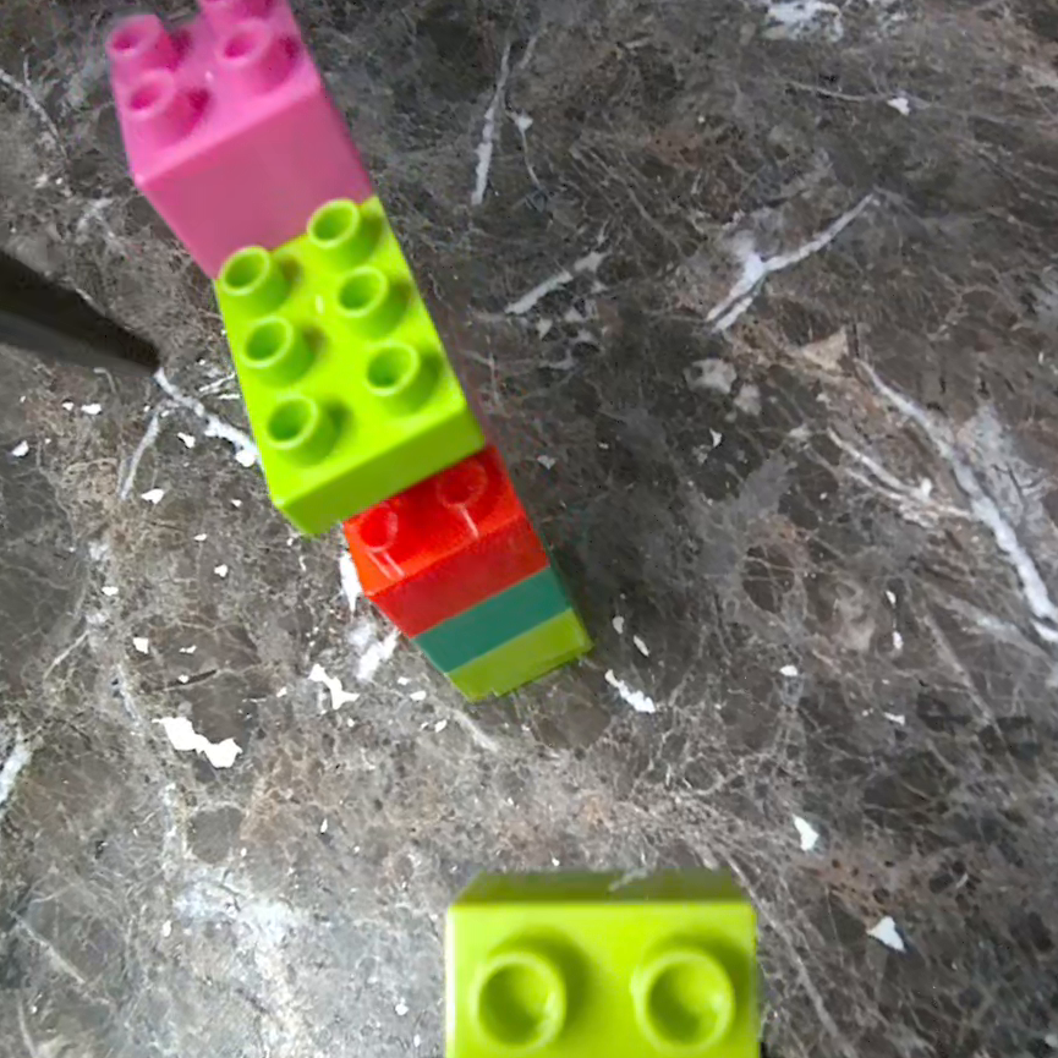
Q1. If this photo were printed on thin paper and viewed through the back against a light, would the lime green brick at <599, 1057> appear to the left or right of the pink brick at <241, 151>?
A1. left

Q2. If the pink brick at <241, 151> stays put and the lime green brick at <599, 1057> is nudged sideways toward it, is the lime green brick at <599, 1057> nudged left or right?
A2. left

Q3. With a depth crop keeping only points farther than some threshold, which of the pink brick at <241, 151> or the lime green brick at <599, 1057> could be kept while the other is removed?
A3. the pink brick

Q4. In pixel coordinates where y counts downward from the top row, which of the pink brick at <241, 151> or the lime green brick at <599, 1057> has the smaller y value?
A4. the pink brick

